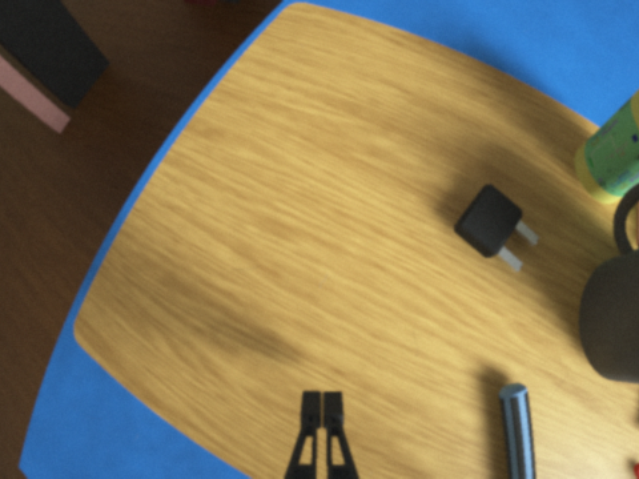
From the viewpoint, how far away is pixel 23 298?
1.068 m

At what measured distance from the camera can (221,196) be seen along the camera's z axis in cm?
22.7

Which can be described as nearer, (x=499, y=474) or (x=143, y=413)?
(x=499, y=474)

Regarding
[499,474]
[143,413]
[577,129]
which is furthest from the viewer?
[577,129]

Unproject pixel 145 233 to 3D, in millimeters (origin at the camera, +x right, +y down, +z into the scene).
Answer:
(-123, -4, 226)

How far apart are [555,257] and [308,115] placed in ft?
0.651

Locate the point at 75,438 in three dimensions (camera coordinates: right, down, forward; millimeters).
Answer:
(-189, 153, 191)

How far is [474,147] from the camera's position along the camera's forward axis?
22.0cm

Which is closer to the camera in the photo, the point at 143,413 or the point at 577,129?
the point at 143,413

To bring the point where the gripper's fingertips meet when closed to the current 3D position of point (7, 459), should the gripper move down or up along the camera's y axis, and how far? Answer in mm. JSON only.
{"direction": "down", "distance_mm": 910}

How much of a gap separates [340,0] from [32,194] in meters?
1.607

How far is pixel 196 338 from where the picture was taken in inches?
8.03

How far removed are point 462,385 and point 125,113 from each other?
150.7cm

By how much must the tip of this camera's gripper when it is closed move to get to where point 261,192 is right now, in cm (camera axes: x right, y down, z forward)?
(-3.9, -11.1, 6.1)

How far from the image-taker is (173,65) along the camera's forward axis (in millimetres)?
1273

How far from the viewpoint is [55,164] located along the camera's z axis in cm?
121.7

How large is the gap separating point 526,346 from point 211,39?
1573mm

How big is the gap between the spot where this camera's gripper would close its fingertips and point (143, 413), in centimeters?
12.9

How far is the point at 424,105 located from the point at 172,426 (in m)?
0.281

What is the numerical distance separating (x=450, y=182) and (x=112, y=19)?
2.159 m

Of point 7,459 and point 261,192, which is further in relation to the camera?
point 7,459

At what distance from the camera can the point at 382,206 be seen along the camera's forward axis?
21.5cm

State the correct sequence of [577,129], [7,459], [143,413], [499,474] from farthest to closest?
1. [7,459]
2. [577,129]
3. [143,413]
4. [499,474]

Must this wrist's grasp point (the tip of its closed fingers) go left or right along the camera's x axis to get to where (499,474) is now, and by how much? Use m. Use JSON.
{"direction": "right", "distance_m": 0.111}

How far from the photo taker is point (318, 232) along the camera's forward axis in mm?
214

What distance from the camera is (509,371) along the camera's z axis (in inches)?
7.10

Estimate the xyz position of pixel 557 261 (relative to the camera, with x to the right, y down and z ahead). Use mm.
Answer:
(158, 15, 194)
